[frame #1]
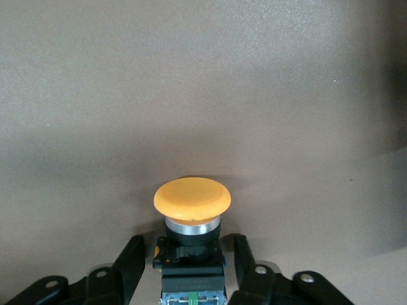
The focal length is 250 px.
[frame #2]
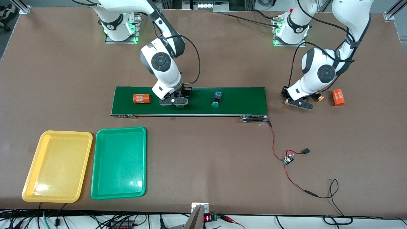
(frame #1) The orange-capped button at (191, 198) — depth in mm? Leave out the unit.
118

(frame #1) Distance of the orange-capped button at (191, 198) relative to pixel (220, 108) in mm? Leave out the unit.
50

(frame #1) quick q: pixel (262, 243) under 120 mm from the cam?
No.

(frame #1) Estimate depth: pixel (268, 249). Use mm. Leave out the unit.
157

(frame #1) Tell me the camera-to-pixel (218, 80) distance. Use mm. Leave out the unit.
129

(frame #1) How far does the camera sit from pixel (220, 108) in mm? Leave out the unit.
132

